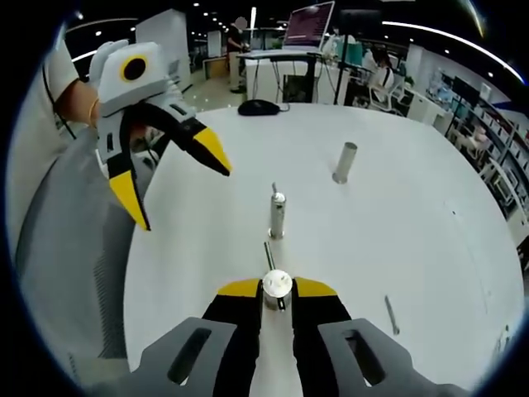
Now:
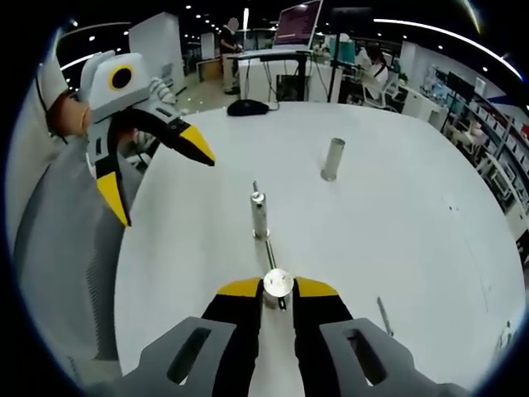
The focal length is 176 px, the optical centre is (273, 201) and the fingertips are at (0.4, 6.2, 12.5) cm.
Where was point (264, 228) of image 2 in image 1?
[279, 228]
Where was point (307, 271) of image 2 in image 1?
[310, 272]
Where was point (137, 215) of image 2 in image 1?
[150, 215]
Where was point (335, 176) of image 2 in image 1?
[345, 179]
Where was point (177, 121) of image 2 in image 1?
[192, 120]
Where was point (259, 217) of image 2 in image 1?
[278, 218]
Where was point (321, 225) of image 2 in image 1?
[332, 227]
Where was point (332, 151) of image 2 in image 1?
[344, 155]
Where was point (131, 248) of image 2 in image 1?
[142, 247]
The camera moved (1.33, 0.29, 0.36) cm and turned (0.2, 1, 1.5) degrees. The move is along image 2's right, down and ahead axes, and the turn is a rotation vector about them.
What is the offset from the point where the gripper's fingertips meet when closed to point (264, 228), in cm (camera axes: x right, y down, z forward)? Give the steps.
In image 1: (279, 228)
Lens distortion: small
Without the rotation = (279, 228) rotated by (-0.2, -1, -1.5) degrees = (277, 228)
Shift in x = 277 - 264 = 13 px
Pixels from centre = 277 - 273 = 4 px
Depth = (focal length × move right - pixels from centre × move ahead) / shift = (176 × 1.33 - 4 × 0.36) / 13 = (234.08 - 1.44) / 13 = 232.64 / 13 = 17.9 cm
Right of the camera = (x - centre x) × depth / focal length = (264 - 273) × 17.9 / 176 = -0.9 cm
Down from the camera = (y - centre y) × depth / focal length = (228 - 201) × 17.9 / 176 = 2.7 cm
Offset = (right, down, depth) - fingertips = (-0.9, 2.7, 17.9) - (0.4, 6.2, 12.5) = (-1.3, -3.5, 5.4) cm
Between the fingers? no
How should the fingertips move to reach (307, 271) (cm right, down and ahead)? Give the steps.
In image 1: (310, 272)
Lens distortion: too large to triangulate
Depth by eye ≈ 16.8 cm
Right of the camera ≈ 3.5 cm
Down from the camera ≈ 7.2 cm
Offset = (right, down, depth) - fingertips = (3.5, 7.2, 16.8) - (0.4, 6.2, 12.5) = (3.1, 1.0, 4.3) cm
Between the fingers? no
